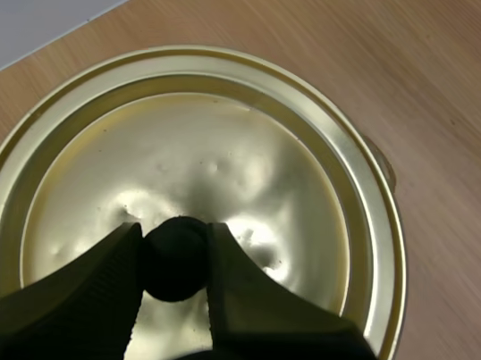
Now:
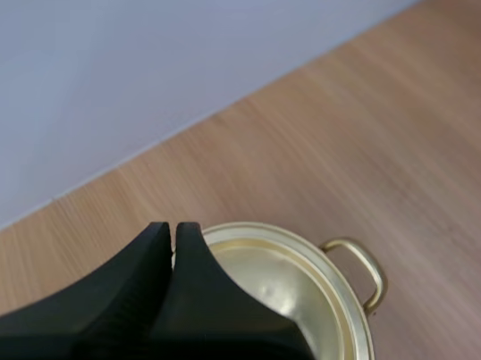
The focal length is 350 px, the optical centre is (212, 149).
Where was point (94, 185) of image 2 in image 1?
out of view
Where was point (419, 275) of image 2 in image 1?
[415, 177]
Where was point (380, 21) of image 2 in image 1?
out of view
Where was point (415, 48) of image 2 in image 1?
out of view
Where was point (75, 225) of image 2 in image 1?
out of view
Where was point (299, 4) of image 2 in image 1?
out of view
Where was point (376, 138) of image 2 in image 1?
[370, 13]
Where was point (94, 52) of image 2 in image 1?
out of view
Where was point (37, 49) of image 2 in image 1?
out of view
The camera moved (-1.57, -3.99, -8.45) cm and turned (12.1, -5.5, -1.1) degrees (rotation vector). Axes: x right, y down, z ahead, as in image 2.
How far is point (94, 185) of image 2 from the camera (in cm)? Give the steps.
In image 1: out of view, so can't triangulate
Estimated depth: about 40.1 cm
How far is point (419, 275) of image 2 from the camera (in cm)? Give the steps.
In image 1: (415, 177)
Lens distortion: small
With the camera's turn undone = (415, 177) rotated by (-12.1, 5.5, 1.1) degrees = (472, 263)
Parallax in x = 472 - 419 = 53 px
Pixels from centre = 472 - 212 = 260 px
Depth = (focal length * move right - pixels from centre * move ahead) / parallax = (350 * (-1.57) - 260 * (-8.45)) / 53 = (-549.5 - (-2197)) / 53 = 1647.5 / 53 = 31.1 cm
